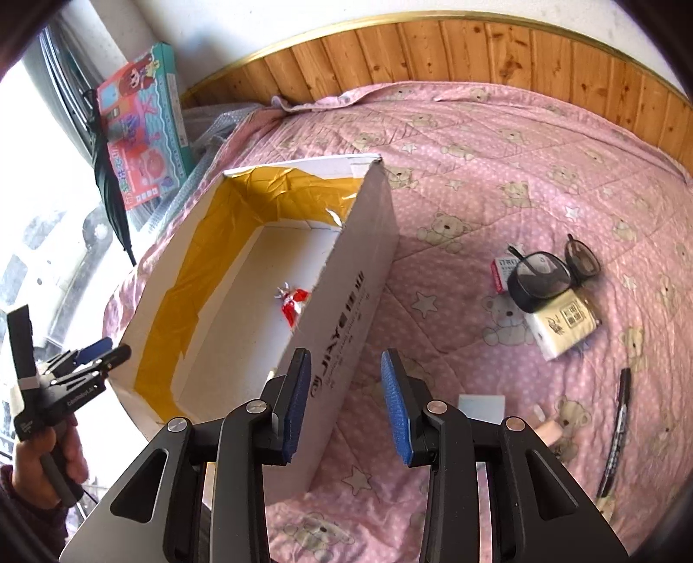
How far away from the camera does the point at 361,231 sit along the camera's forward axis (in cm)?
19.6

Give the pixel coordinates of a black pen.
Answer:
(617, 435)

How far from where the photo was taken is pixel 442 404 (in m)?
0.076

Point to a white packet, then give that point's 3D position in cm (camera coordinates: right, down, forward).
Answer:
(562,325), at (19.1, 3.3, 17.3)

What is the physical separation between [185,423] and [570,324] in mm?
269

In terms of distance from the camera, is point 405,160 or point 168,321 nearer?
point 168,321

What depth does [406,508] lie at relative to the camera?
0.517 feet

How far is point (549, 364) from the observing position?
0.179 metres

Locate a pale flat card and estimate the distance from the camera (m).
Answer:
(480, 407), 0.177 m

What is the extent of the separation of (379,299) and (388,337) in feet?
0.126

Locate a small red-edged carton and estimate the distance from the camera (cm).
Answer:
[503, 270], 22.4 cm

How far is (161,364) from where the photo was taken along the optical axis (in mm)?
256

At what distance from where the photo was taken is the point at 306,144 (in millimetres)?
456

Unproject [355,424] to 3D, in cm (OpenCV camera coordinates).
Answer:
(1.1, 12.1, 21.1)

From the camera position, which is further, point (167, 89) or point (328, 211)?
point (167, 89)

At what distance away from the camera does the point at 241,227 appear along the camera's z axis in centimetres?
34.3

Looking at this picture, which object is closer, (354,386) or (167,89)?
(354,386)

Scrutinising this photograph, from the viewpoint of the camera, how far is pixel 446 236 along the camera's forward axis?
0.924 feet

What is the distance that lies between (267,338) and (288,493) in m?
0.165

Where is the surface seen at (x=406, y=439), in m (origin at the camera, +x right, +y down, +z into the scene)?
(0.019, 0.045, 0.068)
